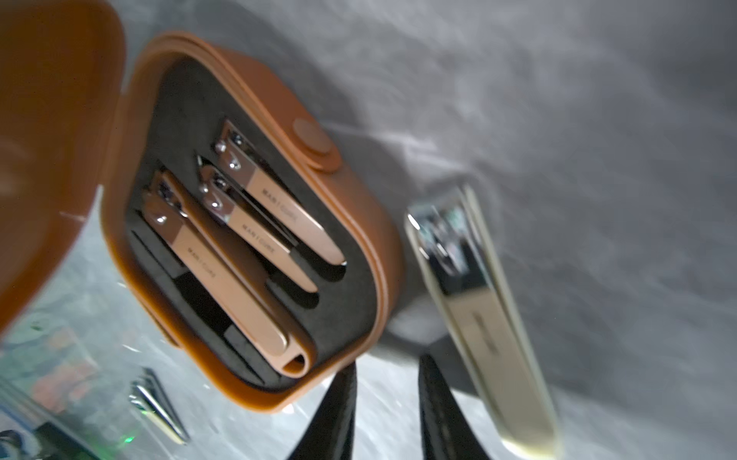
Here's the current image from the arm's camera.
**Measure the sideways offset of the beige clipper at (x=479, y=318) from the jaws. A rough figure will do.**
3 centimeters to the right

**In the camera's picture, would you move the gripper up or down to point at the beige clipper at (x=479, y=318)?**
up

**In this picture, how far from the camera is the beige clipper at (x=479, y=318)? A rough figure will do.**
about 7 centimeters

